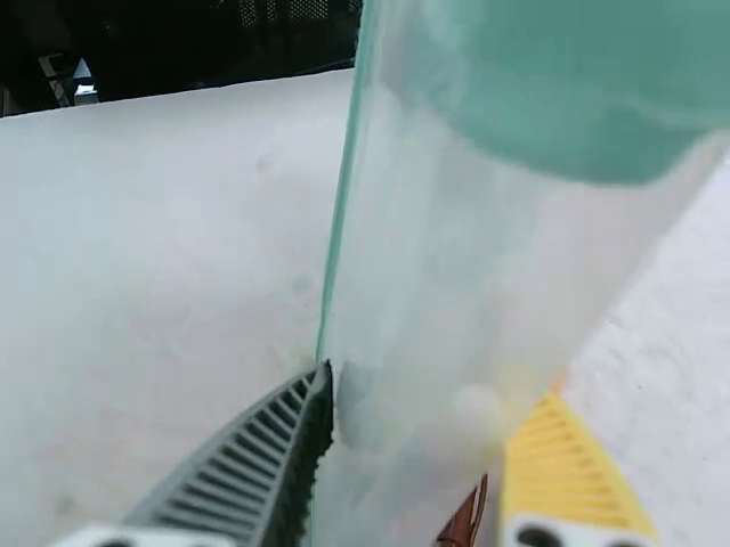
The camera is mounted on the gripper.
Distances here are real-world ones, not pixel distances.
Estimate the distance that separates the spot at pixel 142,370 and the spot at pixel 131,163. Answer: ~17.8 cm
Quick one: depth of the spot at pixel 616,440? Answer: That's 23.8 cm.
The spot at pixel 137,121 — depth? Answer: It's about 40.5 cm away.
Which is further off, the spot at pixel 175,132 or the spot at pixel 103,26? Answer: The spot at pixel 103,26 is the more distant one.
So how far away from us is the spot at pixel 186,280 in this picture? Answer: The spot at pixel 186,280 sits about 29.8 cm away.
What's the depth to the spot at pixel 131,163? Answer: 36.9 cm from the camera.
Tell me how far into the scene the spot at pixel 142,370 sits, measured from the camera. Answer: 25.8 cm from the camera.
